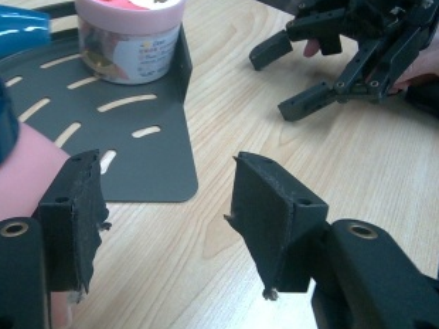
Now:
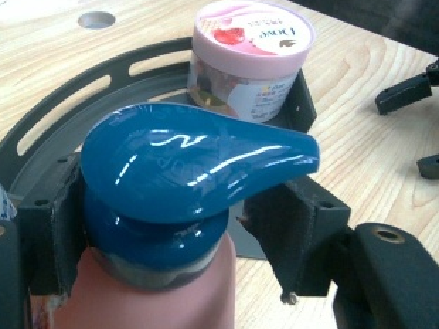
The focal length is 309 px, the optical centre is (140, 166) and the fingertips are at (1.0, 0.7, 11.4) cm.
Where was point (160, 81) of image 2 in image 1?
[53, 47]
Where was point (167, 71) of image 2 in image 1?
[60, 38]
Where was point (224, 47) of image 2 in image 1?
[100, 3]
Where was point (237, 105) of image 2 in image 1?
[123, 63]
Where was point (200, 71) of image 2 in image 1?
[88, 34]
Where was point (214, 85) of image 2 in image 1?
[104, 47]
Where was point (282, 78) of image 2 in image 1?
[161, 34]
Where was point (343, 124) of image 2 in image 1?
[227, 79]
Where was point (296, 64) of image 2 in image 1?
[172, 19]
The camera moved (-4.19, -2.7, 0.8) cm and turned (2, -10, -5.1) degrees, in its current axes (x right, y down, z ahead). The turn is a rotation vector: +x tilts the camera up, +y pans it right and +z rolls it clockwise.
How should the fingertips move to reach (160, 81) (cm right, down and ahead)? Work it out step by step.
Match in image 1: (53, 47)
Lens distortion: small
Without the rotation = (53, 47) rotated by (-2, 10, 5.1) degrees = (120, 58)
Shift in x = 120 - 160 = -40 px
Pixels from centre = 120 - 140 = -20 px
Depth = (focal length * move right - pixels from centre * move ahead) / shift = (309 * (-4.19) - (-20) * 0.8) / (-40) = (-1294.71 - (-16)) / (-40) = -1278.71 / (-40) = 32.0 cm
Right of the camera = (x - centre x) * depth / focal length = (160 - 140) * 32.0 / 309 = 2.1 cm
Down from the camera = (y - centre y) * depth / focal length = (81 - 166) * 32.0 / 309 = -8.8 cm
From the fingertips = (right, down, depth) - fingertips = (2.1, -8.8, 32.0) - (1.0, 0.7, 11.4) = (1.1, -9.5, 20.6) cm
Is that point where the fingertips would close? no
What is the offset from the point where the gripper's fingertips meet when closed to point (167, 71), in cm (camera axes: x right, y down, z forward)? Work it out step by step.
Match in image 1: (60, 38)
Lens distortion: small
Without the rotation = (60, 38) rotated by (-2, 10, 5.1) degrees = (127, 50)
Shift in x = 127 - 167 = -40 px
Pixels from centre = 127 - 140 = -13 px
Depth = (focal length * move right - pixels from centre * move ahead) / shift = (309 * (-4.19) - (-13) * 0.8) / (-40) = (-1294.71 - (-10.4)) / (-40) = -1284.31 / (-40) = 32.1 cm
Right of the camera = (x - centre x) * depth / focal length = (167 - 140) * 32.1 / 309 = 2.8 cm
Down from the camera = (y - centre y) * depth / focal length = (71 - 166) * 32.1 / 309 = -9.9 cm
From the fingertips = (right, down, depth) - fingertips = (2.8, -9.9, 32.1) - (1.0, 0.7, 11.4) = (1.8, -10.6, 20.7) cm
Is that point where the fingertips would close? no
